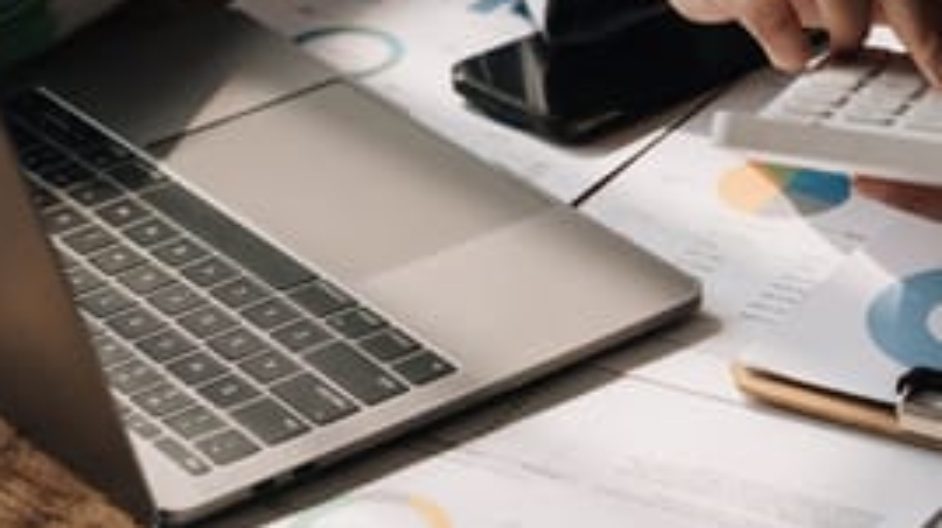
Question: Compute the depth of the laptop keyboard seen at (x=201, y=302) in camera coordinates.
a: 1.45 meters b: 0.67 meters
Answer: a

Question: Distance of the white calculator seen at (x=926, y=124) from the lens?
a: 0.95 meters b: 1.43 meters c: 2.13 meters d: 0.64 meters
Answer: b

